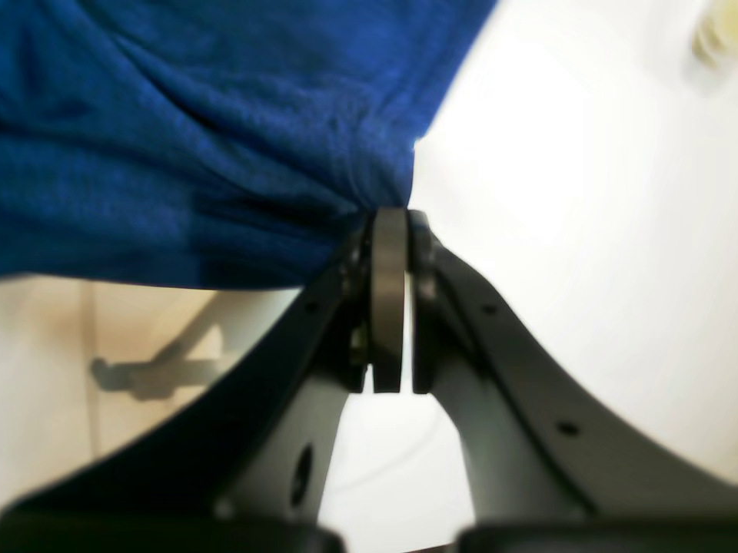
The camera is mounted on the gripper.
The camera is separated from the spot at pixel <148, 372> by 199 mm.
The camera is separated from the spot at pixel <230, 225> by 164 mm.
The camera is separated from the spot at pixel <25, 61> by 141 mm.
